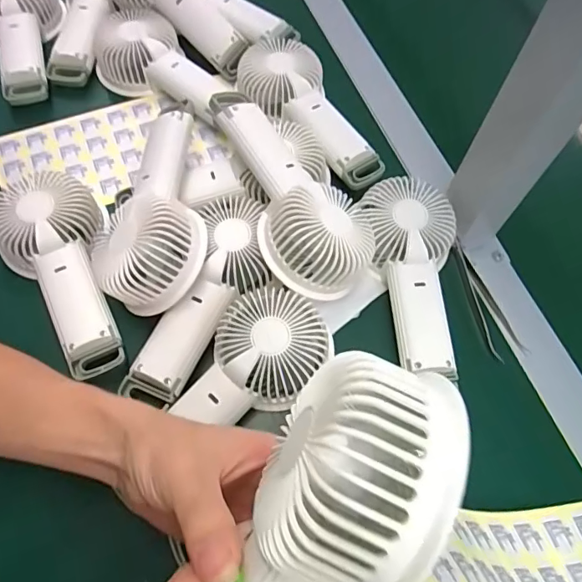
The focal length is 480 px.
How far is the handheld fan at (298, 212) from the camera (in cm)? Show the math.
Edge pixels: (210, 99), (371, 263)
Actual size ≈ 17.9 cm
Size in the image = √((371 - 210)² + (263 - 99)²) = 230 px
Distance from the camera = focal length · actual size / size in the image = 480 · 17.9 / 230 = 37.4 cm
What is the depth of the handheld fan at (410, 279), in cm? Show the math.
Edge pixels: (400, 176), (452, 380)
Actual size ≈ 16.7 cm
Size in the image = √((452 - 400)² + (380 - 176)²) = 211 px
Distance from the camera = focal length · actual size / size in the image = 480 · 16.7 / 211 = 38.0 cm
